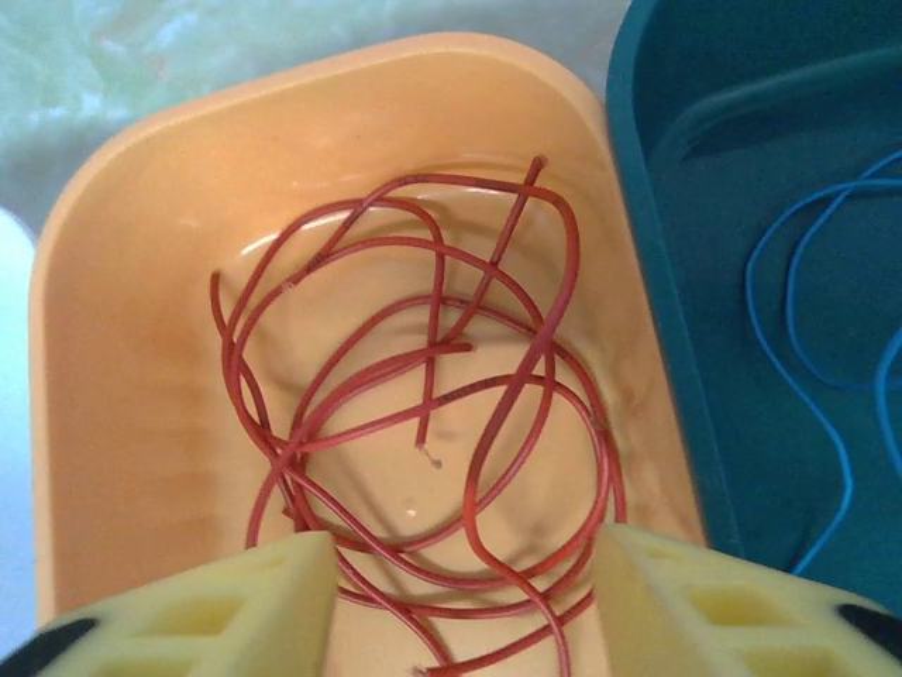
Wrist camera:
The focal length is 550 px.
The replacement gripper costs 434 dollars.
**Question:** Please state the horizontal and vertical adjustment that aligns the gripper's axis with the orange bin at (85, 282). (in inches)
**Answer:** 4.3 inches to the left; 0.8 inches up.

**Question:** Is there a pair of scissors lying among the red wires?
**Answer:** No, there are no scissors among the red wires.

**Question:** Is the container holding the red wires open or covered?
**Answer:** It is open at the top.

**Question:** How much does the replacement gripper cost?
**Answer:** The replacement gripper costs 434 dollars.

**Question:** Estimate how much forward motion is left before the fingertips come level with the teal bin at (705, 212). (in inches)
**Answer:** 4.2 inches.

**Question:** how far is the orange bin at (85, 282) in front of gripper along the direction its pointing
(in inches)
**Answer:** 3.2 inches.

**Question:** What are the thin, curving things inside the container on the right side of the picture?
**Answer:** They are blue wires or cords.

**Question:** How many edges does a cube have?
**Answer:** Twelve edges

